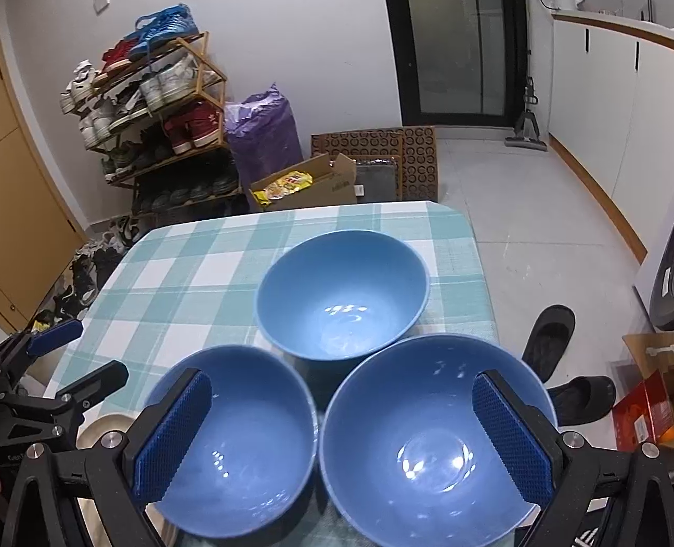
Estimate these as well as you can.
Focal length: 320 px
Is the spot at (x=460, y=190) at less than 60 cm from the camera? nope
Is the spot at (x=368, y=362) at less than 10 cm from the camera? nope
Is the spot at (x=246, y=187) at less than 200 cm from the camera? yep
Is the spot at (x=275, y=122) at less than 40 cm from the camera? nope
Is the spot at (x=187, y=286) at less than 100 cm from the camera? yep
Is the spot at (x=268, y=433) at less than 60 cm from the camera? yep
